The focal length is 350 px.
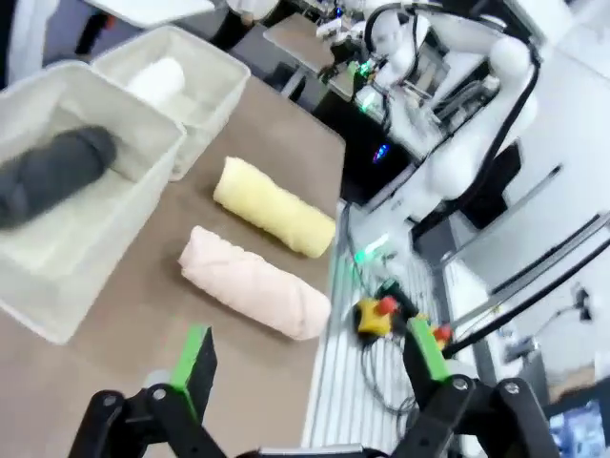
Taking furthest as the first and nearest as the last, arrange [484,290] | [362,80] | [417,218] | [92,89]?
[362,80] → [484,290] → [417,218] → [92,89]

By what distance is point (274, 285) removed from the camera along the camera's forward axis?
1.435ft

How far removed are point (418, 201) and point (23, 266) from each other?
0.866m

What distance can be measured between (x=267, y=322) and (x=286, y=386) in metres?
0.093

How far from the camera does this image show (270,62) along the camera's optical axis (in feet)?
5.706

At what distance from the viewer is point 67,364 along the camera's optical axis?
28.4cm

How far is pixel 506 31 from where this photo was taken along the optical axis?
2.165ft

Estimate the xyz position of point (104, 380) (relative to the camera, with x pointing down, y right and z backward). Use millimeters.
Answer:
(154, -212, -301)

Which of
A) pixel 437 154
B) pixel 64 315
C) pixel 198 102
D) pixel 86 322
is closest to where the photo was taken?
pixel 64 315

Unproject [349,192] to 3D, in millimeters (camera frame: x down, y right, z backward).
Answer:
(-290, 303, -2338)

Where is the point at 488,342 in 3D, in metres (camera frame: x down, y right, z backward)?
(0.372, 0.638, -1.049)

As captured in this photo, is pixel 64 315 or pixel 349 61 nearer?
pixel 64 315

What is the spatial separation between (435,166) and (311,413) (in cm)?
63.5

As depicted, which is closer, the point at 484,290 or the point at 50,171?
the point at 50,171

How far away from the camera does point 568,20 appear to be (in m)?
2.615

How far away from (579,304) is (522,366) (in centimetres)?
34.5

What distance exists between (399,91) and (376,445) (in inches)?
100.76

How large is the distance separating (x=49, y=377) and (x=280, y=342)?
31.1 centimetres

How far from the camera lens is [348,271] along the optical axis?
35.38 inches

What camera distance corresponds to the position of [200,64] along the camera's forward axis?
631 mm

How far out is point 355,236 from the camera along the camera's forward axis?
99.5 cm

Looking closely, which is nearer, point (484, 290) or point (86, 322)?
point (86, 322)

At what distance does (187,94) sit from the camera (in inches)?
26.60
